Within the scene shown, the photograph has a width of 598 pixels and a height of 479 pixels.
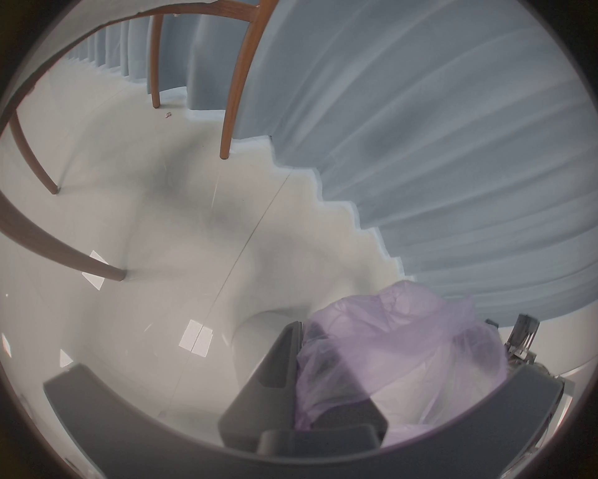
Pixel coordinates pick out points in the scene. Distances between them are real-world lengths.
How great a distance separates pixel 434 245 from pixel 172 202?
0.89 meters

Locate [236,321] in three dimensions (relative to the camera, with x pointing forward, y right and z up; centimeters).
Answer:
(36.5, -15.6, -20.7)

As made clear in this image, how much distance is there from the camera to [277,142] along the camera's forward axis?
1.551ft

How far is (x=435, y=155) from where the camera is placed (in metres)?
0.32

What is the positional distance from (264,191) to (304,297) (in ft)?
1.15

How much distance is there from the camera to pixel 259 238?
0.45 meters

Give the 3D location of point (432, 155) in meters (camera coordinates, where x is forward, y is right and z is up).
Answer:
(0.321, 0.355, 0.224)

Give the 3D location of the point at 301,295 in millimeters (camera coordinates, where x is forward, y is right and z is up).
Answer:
(472, 8, -170)

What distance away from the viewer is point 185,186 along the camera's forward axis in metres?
0.37

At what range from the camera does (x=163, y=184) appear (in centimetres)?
33.8

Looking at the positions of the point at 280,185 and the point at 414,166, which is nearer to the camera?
the point at 414,166

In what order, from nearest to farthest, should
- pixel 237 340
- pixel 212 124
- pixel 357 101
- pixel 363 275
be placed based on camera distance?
pixel 357 101, pixel 237 340, pixel 212 124, pixel 363 275

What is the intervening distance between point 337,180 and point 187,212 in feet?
1.46

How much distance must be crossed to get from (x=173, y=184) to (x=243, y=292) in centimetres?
34.4

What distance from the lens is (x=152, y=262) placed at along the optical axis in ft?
0.97

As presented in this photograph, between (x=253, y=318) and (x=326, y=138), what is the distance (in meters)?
0.53

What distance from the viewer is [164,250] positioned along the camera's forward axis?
31.7 cm

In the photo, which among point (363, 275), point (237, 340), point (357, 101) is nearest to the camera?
point (357, 101)

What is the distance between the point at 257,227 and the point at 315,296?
0.28m

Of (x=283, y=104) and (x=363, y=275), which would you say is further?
(x=363, y=275)

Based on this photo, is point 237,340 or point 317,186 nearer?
point 237,340

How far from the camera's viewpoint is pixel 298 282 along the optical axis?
1.569 feet

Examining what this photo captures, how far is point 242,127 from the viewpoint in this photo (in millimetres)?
404
